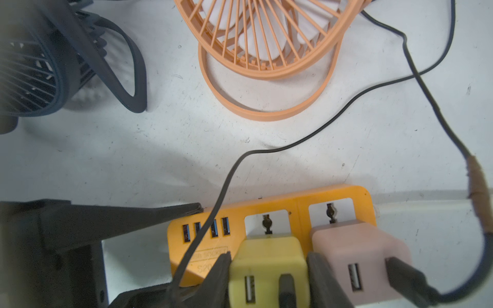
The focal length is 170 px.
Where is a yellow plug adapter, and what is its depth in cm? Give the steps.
Location: (271, 257)
Endpoints: (229, 271), (307, 271)
Size in the image = 307 - 229 = 78 px
Real size ≈ 3.7 cm
Distance from the camera = focal length · real size / size in the image = 170 · 3.7 / 78 = 8.1 cm
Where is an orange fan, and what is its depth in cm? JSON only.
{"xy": [266, 37], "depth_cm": 13.3}
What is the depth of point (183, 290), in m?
0.078
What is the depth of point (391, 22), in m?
0.183
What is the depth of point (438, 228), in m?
0.156
